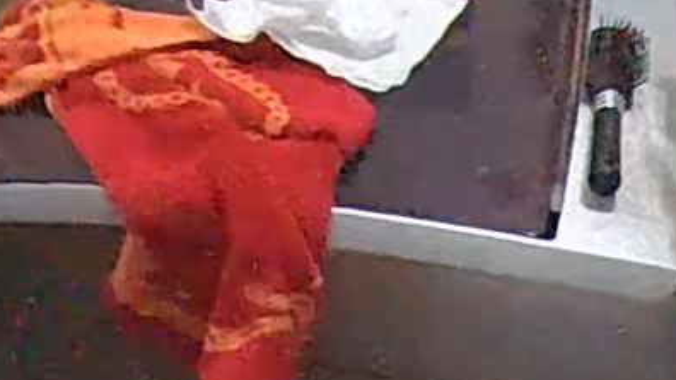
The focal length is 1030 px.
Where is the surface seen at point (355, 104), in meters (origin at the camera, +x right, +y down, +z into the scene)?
(0.013, -0.062, 0.748)

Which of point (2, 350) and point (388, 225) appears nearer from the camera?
point (388, 225)

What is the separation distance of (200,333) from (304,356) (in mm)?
70

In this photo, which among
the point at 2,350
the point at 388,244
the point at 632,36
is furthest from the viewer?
the point at 632,36

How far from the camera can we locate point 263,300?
66.3 cm

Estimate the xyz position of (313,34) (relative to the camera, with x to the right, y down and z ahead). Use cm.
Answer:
(-1.9, -11.9, 78.3)

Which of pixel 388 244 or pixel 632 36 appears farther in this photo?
pixel 632 36

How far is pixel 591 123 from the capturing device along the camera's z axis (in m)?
0.72

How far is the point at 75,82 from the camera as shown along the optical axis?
79.0cm

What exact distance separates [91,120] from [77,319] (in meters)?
0.15

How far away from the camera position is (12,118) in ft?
2.64

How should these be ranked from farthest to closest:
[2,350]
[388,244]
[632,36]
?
[632,36], [2,350], [388,244]

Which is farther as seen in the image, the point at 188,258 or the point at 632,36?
the point at 632,36

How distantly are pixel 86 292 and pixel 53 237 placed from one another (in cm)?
4.4

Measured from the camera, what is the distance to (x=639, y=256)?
0.65m

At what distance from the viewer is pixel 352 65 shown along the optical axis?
0.77 metres

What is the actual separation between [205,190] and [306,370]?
0.460 ft

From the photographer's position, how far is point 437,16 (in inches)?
33.98

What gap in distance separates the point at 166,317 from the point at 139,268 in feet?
0.13

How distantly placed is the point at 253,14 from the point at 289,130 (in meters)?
0.15

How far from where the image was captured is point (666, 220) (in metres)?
0.66

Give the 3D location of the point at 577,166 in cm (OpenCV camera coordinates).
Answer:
(16.5, -1.6, 69.7)

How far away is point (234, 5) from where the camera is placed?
822 mm
